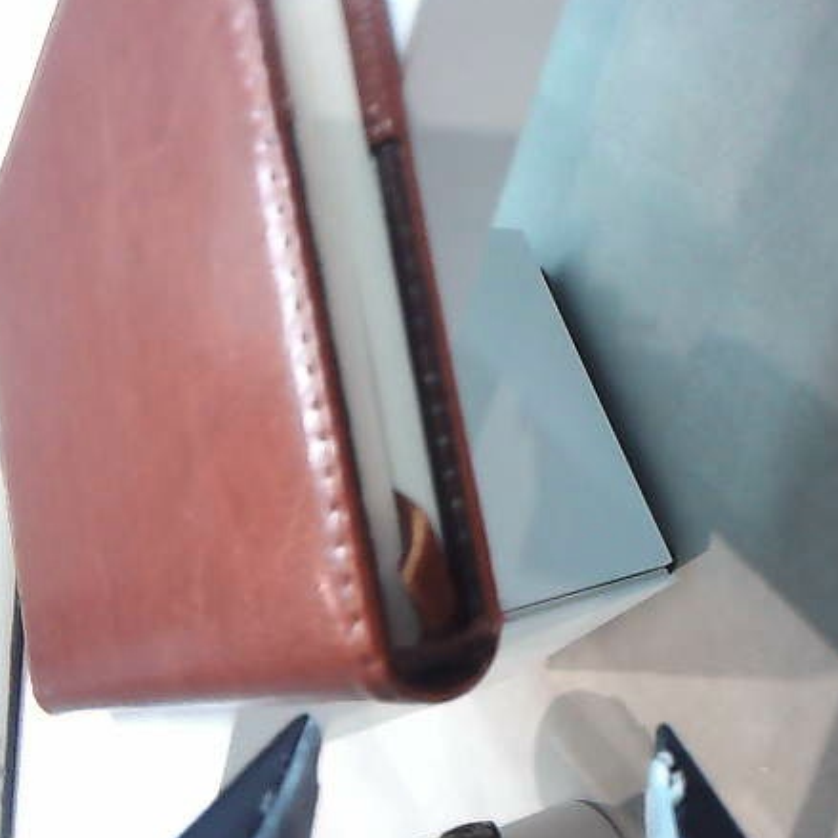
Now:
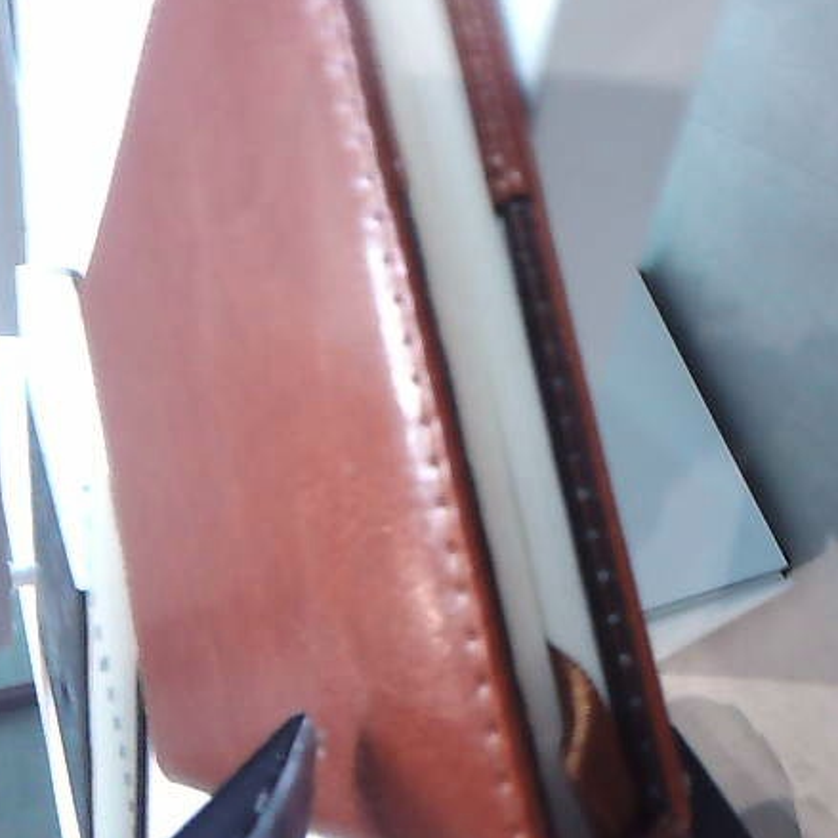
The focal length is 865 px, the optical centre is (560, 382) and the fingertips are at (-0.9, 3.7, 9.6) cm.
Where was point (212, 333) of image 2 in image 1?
[114, 258]
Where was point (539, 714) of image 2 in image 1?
[381, 535]
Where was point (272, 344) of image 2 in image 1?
[169, 261]
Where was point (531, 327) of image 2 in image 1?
[395, 246]
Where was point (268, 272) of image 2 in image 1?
[169, 196]
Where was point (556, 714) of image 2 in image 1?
[396, 538]
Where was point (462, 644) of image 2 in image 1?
[321, 481]
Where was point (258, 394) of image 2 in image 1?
[161, 310]
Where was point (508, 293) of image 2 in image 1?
[377, 217]
